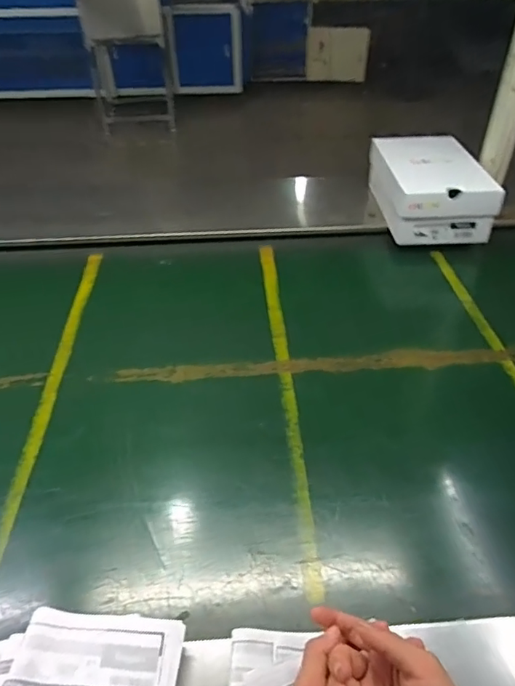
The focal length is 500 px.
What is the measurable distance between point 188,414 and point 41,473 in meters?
0.198

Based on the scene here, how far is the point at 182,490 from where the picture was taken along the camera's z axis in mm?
629

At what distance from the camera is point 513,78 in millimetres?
928

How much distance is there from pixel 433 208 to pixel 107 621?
0.853m

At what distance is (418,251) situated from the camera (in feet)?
3.479

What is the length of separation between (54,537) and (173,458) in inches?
6.40

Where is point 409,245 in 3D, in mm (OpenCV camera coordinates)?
(317, -202, 1040)

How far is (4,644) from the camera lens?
464 mm

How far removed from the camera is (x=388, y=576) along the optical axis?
54.4cm

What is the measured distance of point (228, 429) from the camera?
0.701 metres

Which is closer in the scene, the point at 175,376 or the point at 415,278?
the point at 175,376

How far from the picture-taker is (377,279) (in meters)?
1.202

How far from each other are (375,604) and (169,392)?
0.385 metres

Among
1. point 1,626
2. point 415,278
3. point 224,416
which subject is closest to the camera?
point 1,626

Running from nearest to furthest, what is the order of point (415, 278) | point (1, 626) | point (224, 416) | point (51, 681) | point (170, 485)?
point (51, 681) < point (1, 626) < point (170, 485) < point (224, 416) < point (415, 278)

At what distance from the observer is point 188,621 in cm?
51.1

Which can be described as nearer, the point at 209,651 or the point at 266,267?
the point at 209,651

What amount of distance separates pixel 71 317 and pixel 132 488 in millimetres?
382

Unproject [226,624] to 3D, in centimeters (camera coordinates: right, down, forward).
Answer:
(-3.0, 27.8, 50.7)

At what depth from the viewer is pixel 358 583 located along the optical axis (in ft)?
1.762

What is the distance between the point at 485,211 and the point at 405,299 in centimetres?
26.2

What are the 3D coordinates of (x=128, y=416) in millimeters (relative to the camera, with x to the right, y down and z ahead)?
(-180, 101, 708)

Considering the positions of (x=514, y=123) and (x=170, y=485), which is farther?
(x=514, y=123)
